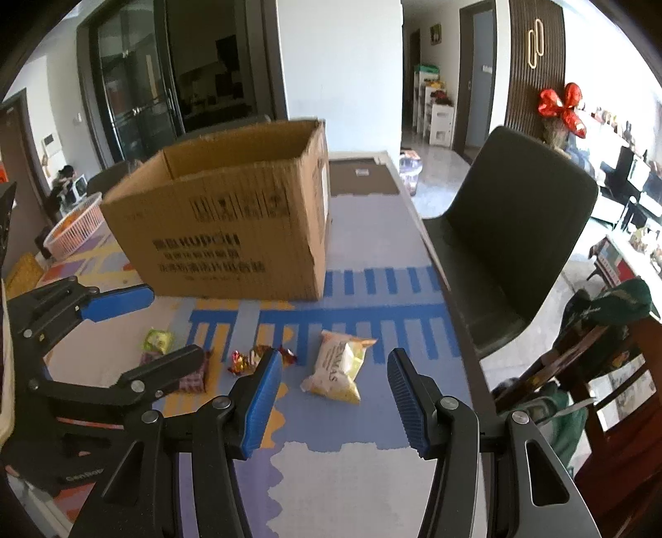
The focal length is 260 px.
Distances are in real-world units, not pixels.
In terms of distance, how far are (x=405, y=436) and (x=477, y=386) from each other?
0.08 m

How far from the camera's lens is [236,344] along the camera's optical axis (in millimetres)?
229

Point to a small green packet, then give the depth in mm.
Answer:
[158,340], 218 mm

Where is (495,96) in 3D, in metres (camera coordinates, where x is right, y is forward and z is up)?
(1.481, 1.513, 1.747)

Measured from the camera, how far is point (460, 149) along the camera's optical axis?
277.5cm

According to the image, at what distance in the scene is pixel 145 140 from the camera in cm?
121.7

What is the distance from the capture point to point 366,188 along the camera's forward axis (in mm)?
428

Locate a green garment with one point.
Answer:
(599, 314)

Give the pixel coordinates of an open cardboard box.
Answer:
[231, 223]

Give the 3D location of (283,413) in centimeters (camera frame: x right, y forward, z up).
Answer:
(-4.1, 18.4, -10.3)

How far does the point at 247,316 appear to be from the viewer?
253 millimetres

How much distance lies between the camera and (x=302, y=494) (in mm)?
138

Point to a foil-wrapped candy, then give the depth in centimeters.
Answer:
(248, 358), 20.2 centimeters

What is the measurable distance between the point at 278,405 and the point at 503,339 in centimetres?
48.8

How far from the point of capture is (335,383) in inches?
6.95

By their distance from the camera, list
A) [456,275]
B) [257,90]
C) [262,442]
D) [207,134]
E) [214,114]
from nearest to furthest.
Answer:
[262,442] < [456,275] < [207,134] < [257,90] < [214,114]

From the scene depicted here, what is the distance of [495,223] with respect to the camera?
0.53 metres

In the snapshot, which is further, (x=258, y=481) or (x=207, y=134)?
(x=207, y=134)

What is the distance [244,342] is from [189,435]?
0.17 m

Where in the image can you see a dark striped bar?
(192, 377)

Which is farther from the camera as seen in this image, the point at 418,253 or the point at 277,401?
the point at 418,253

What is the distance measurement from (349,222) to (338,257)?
0.251 feet

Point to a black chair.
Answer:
(517, 232)
